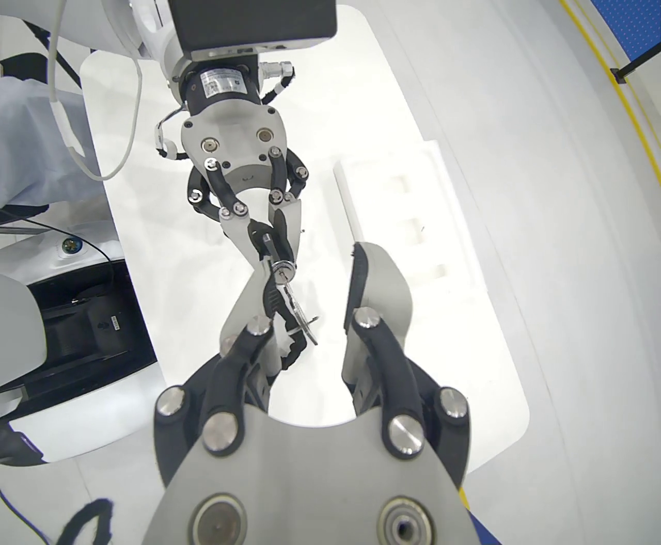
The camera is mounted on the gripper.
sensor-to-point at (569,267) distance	129 centimetres
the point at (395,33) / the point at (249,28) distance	183 centimetres
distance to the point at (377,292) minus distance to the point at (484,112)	-127 centimetres
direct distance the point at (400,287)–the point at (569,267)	182 centimetres
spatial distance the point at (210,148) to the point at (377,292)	15 centimetres
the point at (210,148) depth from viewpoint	17 centimetres
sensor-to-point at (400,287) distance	10 centimetres
